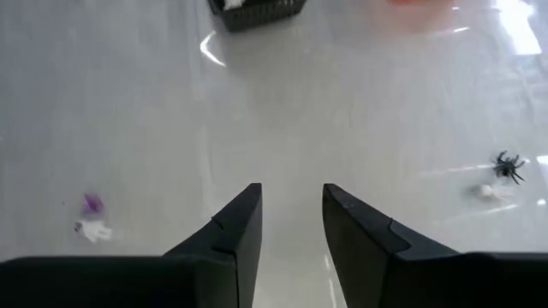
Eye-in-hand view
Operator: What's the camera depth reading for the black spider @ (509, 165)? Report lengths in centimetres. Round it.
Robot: 29cm.
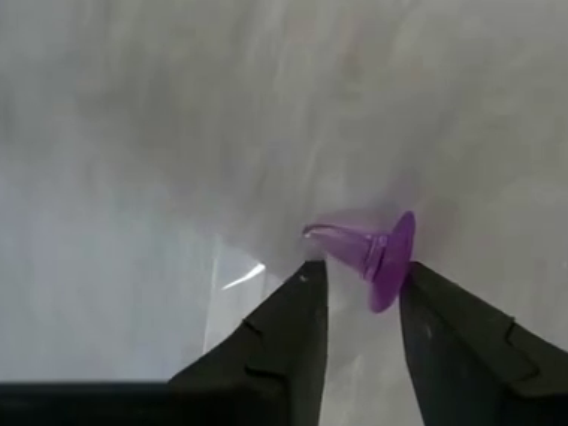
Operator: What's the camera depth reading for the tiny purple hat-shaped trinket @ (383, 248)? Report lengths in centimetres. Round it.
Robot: 11cm.
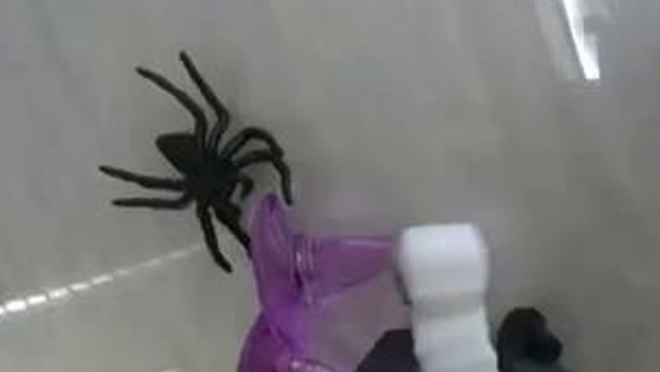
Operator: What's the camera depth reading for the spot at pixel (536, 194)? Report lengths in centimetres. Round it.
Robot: 8cm.
